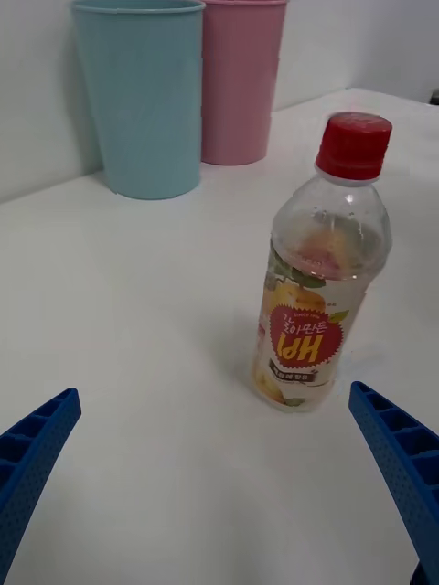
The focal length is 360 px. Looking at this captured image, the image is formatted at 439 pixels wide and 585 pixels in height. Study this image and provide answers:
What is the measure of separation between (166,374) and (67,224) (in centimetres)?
28.9

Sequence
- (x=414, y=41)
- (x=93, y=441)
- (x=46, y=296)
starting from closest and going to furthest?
(x=93, y=441) < (x=46, y=296) < (x=414, y=41)

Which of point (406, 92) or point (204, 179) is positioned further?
point (406, 92)

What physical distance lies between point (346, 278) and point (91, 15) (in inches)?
15.80

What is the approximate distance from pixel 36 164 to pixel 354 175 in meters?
0.511

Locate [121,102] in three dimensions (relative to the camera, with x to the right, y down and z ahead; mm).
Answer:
(-119, -236, 439)

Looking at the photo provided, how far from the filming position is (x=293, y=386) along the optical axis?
0.265 meters

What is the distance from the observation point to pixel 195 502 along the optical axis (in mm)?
238

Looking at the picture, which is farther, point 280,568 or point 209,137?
point 209,137

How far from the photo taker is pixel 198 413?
0.284 metres

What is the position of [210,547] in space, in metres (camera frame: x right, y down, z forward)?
(-0.005, 0.156, 0.220)

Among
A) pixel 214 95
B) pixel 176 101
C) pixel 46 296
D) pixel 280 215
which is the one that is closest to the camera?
pixel 280 215

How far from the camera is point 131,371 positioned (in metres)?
0.311

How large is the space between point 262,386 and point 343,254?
0.140m

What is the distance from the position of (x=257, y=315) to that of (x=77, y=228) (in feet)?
0.914

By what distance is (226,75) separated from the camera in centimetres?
52.2

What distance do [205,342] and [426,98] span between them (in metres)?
1.596

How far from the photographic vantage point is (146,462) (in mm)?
256

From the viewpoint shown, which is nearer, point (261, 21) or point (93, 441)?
point (93, 441)

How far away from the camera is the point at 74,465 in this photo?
253 mm

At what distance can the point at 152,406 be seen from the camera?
0.943ft

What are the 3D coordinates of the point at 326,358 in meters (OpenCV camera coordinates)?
(0.073, 0.044, 0.242)

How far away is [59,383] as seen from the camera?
301mm
